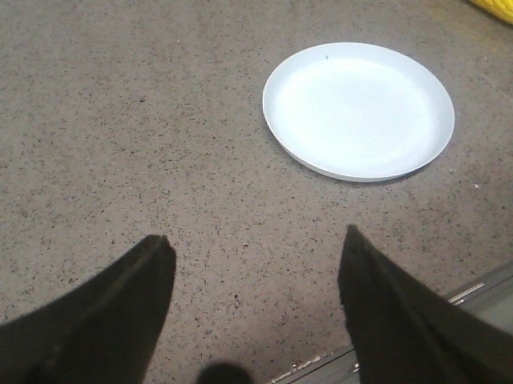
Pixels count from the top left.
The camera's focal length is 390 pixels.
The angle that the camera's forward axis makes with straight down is 32°.
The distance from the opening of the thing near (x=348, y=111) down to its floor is 0.015 metres.
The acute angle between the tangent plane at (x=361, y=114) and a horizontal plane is 1°.
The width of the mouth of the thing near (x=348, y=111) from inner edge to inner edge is 0.176 metres.
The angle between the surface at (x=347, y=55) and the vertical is 56°.
